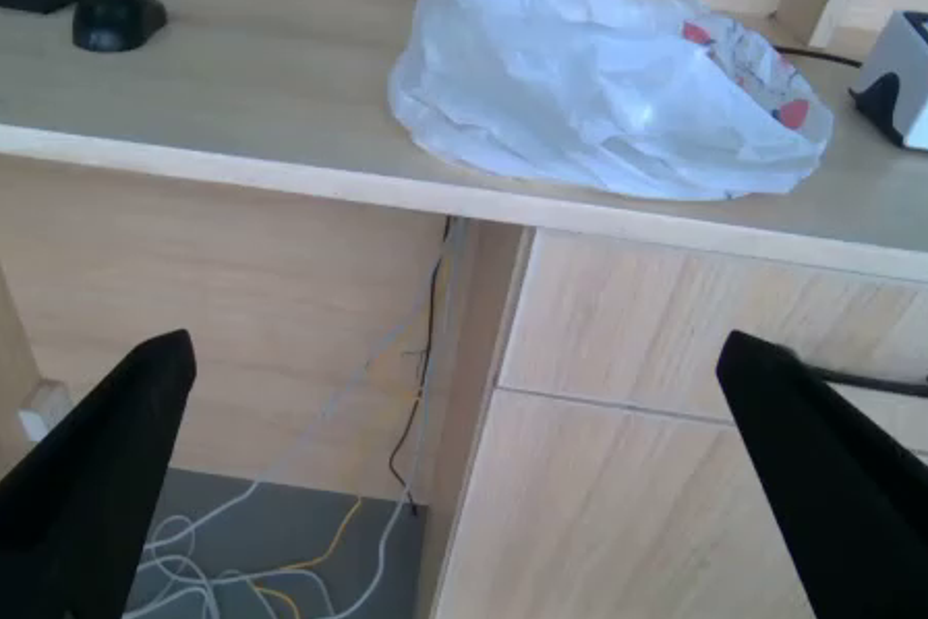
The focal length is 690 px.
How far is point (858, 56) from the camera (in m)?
0.670
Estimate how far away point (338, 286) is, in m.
1.019
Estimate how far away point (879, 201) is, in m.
0.422
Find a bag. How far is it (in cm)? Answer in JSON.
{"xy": [599, 87], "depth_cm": 31.9}
